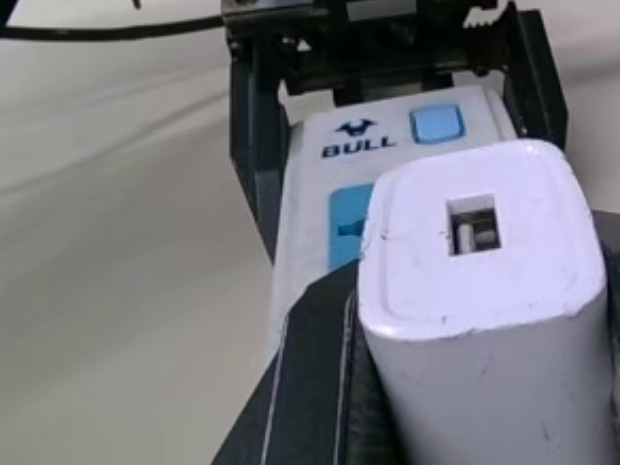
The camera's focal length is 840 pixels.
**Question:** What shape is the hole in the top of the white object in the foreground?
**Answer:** The hole is roughly square.

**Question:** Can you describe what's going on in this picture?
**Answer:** A white device with blue parts sits near a black mechanical frame over a plain, pale surface. In front of it is a white block-like object with rounded corners, with dark gripper-like parts beside it. A dark cable runs across the top left.

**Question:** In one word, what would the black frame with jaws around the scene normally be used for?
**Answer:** Gripping

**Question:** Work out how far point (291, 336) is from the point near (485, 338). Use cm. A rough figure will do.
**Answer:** about 2 cm

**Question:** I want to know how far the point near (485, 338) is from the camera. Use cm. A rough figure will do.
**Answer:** about 7 cm

